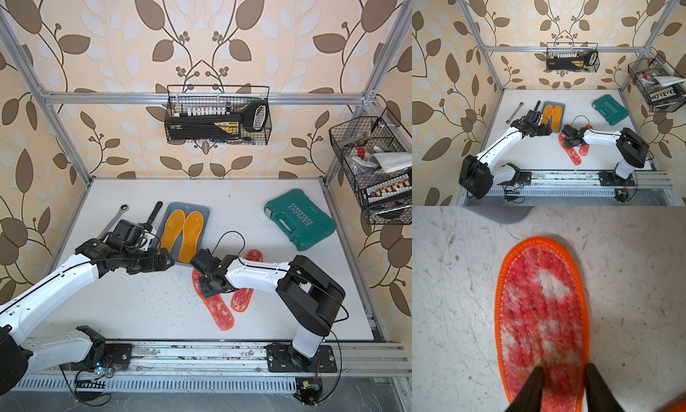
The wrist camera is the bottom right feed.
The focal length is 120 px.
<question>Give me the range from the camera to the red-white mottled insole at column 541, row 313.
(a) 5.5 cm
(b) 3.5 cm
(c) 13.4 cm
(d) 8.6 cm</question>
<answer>d</answer>
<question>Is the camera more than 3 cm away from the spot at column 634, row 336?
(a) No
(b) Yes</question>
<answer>b</answer>
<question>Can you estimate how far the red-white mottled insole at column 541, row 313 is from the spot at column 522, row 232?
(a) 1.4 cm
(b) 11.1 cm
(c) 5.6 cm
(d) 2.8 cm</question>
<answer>c</answer>
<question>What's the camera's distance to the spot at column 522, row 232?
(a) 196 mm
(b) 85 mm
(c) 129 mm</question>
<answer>b</answer>
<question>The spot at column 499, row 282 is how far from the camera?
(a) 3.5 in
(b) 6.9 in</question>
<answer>a</answer>
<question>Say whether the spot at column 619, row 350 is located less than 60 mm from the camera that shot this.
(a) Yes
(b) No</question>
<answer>b</answer>
